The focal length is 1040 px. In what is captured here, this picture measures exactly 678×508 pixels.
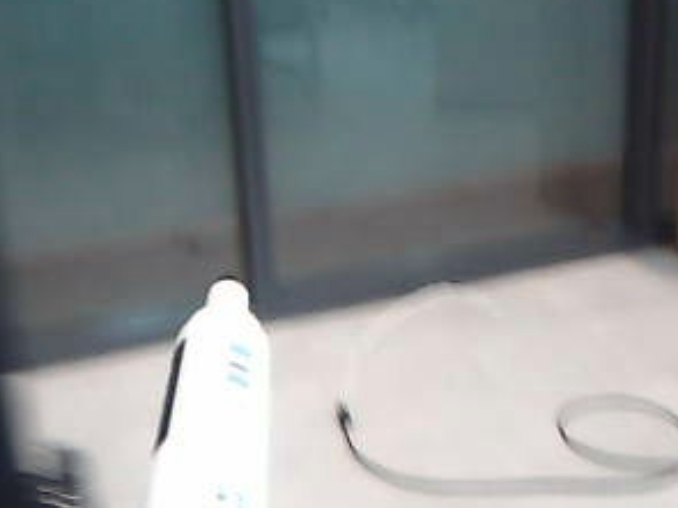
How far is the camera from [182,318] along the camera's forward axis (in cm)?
232.9

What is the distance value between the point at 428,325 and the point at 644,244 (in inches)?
27.76

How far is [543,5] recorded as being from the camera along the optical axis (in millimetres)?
2476

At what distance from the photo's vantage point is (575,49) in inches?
100.50

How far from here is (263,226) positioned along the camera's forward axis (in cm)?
233.9

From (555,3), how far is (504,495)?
4.039 ft

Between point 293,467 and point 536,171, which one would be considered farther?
point 536,171

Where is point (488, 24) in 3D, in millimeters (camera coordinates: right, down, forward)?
(345, -533, 2436)

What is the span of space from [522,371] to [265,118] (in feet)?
2.54

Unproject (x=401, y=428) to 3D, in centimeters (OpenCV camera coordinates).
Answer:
(11.7, 33.3, 201.8)

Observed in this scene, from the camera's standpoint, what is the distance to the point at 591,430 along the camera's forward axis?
2.00m

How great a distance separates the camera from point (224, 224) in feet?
7.63

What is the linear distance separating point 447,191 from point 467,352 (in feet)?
1.41

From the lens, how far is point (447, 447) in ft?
6.41

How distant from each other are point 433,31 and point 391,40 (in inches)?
4.15

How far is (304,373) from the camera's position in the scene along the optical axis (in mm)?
2228

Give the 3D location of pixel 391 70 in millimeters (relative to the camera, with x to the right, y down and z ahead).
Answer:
(120, -419, 2379)

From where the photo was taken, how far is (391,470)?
6.158ft

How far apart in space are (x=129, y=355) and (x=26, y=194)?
1.368 ft

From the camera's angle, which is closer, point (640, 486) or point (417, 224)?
point (640, 486)
